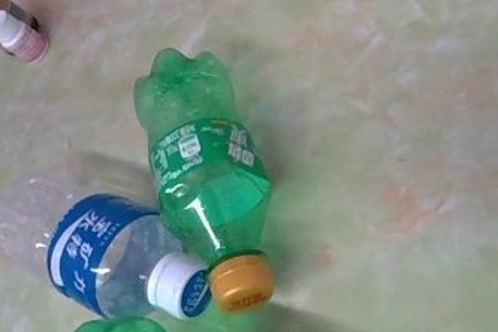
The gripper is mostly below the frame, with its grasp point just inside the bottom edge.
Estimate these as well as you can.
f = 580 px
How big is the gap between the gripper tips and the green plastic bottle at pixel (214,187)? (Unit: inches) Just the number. 7.9
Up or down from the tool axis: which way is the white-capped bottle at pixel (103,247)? down
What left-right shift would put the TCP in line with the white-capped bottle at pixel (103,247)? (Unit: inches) left 3.0
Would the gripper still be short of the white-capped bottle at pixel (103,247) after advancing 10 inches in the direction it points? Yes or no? No.
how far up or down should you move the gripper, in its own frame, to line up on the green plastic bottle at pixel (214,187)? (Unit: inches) down 3.7
